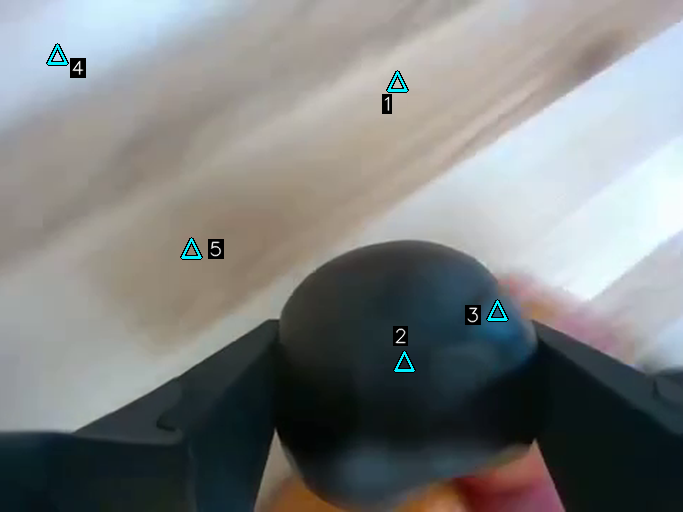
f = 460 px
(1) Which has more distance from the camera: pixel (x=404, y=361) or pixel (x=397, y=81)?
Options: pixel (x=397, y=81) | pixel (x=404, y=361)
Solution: pixel (x=397, y=81)
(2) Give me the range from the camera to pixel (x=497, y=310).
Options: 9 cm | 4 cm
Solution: 9 cm
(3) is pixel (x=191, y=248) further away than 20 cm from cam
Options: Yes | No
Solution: No
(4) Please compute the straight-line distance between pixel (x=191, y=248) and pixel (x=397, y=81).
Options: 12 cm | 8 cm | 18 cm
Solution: 8 cm
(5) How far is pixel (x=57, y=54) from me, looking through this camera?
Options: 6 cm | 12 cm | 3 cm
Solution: 12 cm
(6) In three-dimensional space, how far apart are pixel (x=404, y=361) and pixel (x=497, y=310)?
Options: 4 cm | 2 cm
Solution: 2 cm
